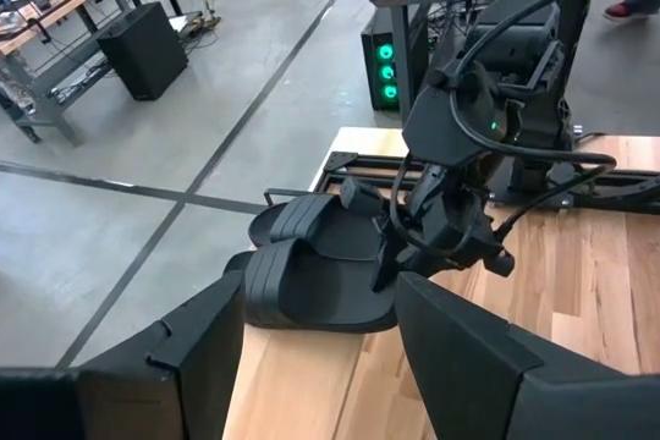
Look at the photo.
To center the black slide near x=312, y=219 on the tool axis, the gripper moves 1.4 cm to the right and 11.1 cm down.
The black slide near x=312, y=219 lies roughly 39.5 cm from the fingertips.
